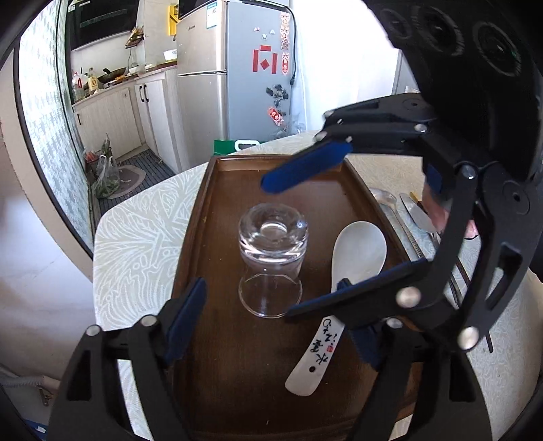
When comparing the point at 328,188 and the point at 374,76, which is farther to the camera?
the point at 374,76

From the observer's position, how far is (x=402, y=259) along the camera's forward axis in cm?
14.3

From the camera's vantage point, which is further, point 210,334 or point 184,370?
point 210,334

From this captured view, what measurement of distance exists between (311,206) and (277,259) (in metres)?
0.13

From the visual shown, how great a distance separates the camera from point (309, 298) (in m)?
0.14

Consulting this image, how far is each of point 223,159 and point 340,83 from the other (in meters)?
0.78

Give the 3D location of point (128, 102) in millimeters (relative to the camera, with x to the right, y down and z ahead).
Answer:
(-1187, -1025, 1226)

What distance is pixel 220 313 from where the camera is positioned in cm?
12.6

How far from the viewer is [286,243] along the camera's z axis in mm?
90

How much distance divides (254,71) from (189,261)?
0.81m

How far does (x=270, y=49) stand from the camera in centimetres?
62.0

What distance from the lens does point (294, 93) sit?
857mm

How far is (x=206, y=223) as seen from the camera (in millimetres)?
180

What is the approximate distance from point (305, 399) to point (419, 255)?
0.17 m

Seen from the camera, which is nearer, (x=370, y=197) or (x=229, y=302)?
(x=229, y=302)

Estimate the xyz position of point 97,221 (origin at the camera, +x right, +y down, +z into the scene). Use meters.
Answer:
(-0.956, -0.017, 0.864)

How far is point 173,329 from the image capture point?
0.225 feet

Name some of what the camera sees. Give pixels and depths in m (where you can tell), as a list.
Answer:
- spoon (352, 261): 0.139 m
- upside-down glass (271, 257)
- tray (210, 210): 0.194 m
